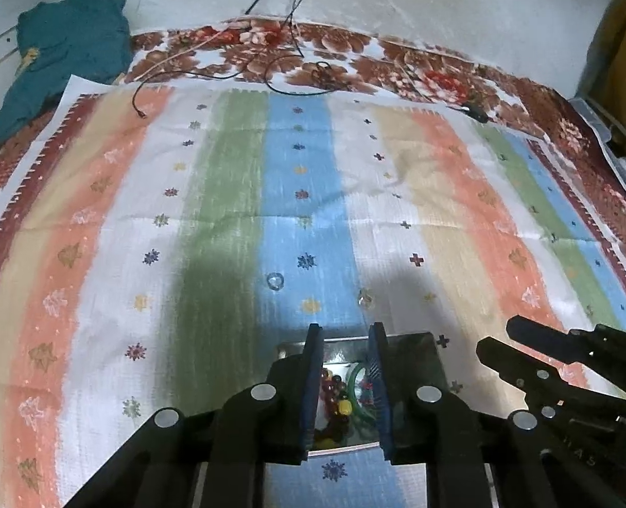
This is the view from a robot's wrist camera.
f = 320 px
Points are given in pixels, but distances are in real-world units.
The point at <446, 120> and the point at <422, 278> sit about 50 cm from each other.
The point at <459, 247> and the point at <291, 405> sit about 41 cm from each other.
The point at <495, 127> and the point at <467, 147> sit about 23 cm from each other.
